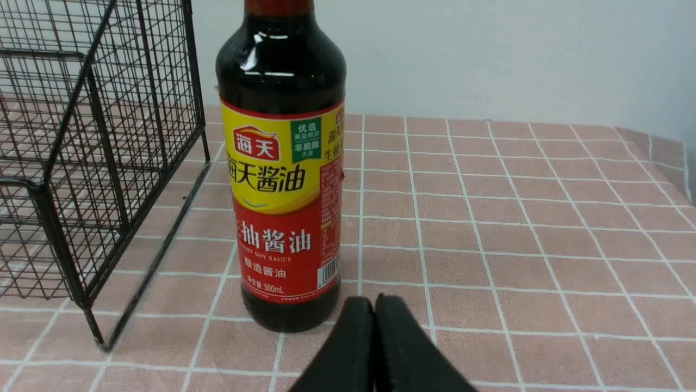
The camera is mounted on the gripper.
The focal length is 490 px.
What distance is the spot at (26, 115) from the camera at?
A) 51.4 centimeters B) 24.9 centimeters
A) 51.4 centimeters
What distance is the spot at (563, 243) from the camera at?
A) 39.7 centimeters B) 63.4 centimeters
A) 39.7 centimeters
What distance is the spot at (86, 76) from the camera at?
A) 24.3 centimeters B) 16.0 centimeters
A) 24.3 centimeters
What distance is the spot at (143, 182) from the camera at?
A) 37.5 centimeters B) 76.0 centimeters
A) 37.5 centimeters
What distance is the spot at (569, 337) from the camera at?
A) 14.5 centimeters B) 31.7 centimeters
B) 31.7 centimeters
